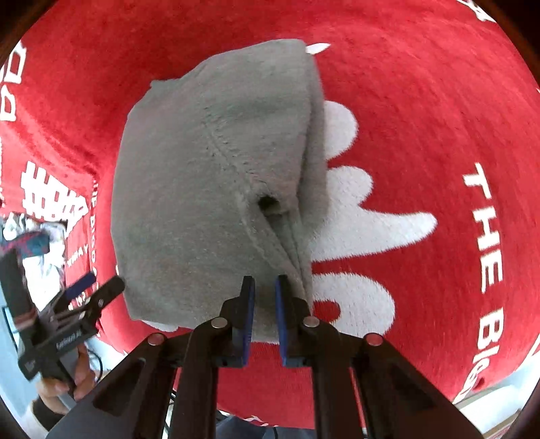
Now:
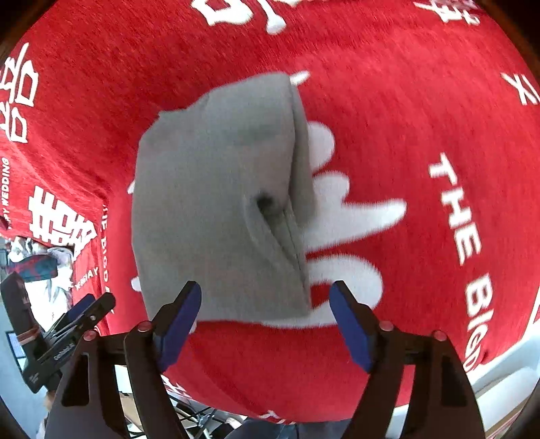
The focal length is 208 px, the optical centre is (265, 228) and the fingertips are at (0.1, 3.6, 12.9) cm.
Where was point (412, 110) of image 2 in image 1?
[446, 105]
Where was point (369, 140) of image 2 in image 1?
[397, 132]
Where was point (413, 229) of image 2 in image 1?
[438, 248]
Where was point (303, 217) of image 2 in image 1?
[312, 221]
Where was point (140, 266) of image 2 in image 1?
[119, 256]
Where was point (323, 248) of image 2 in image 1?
[333, 261]
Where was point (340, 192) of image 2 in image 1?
[360, 193]
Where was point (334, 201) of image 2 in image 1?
[351, 203]
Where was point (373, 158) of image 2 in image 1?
[400, 155]
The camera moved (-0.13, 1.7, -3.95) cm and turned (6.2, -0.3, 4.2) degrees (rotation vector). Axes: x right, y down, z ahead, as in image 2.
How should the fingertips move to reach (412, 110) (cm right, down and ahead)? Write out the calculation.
In image 1: (446, 105)
Lens distortion: too large to triangulate
Depth by eye ≈ 16.2 cm
Right of the camera ≈ 16.7 cm
Down from the camera ≈ -13.3 cm
From the fingertips = (right, down, depth) - fingertips = (16.7, -13.3, 16.2) - (0.1, 3.6, 12.9) = (16.6, -16.9, 3.3) cm
If I closed now, would that point be between the fingertips? no
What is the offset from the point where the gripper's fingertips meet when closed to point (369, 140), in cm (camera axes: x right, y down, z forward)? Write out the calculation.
In image 1: (397, 132)
Lens distortion: too large to triangulate
Depth by eye ≈ 17.4 cm
Right of the camera ≈ 10.3 cm
Down from the camera ≈ -8.7 cm
From the fingertips = (right, down, depth) - fingertips = (10.3, -8.7, 17.4) - (0.1, 3.6, 12.9) = (10.2, -12.3, 4.5) cm
If I closed now, would that point be between the fingertips? no
